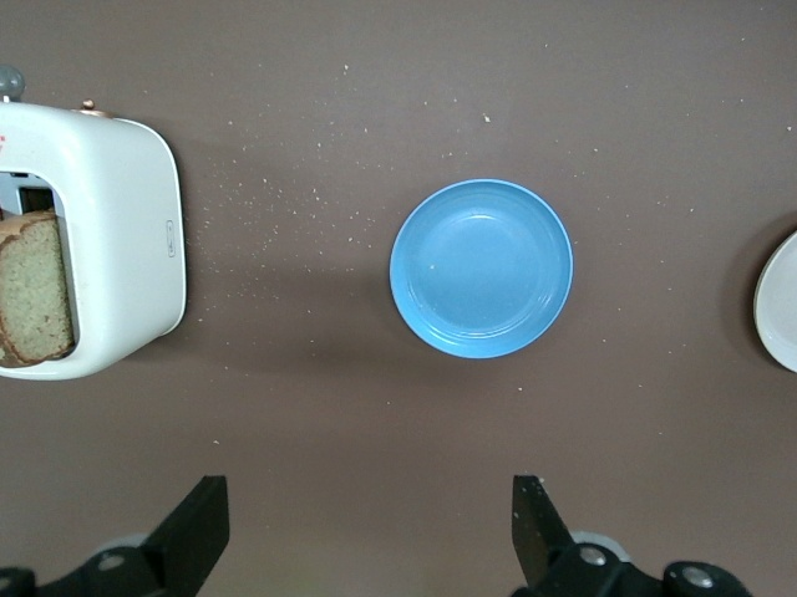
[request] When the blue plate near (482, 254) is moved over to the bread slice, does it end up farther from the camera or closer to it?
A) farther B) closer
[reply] B) closer
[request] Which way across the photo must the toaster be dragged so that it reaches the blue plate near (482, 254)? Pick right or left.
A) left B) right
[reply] B) right
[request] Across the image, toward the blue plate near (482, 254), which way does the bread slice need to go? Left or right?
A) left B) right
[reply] B) right
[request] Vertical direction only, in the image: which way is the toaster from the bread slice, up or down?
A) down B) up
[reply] B) up
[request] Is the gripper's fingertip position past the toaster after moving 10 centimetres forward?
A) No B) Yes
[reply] A) No
